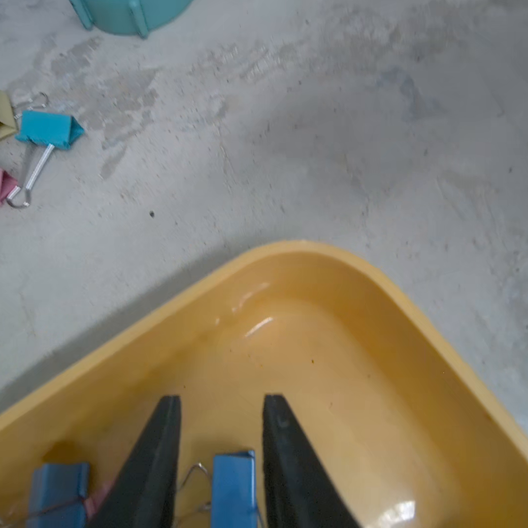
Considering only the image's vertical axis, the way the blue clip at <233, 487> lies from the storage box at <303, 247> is down.
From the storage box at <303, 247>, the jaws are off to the left as seen in the photo.
